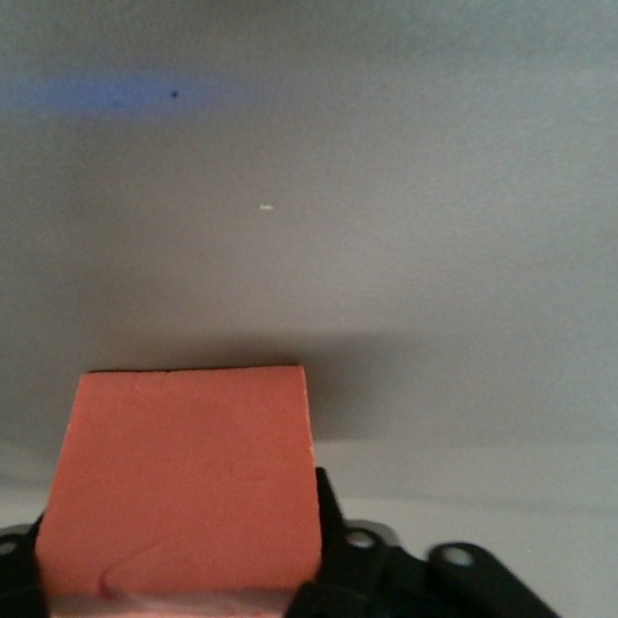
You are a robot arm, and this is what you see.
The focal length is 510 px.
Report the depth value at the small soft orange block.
12.1 centimeters.
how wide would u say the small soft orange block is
6.4 centimeters.
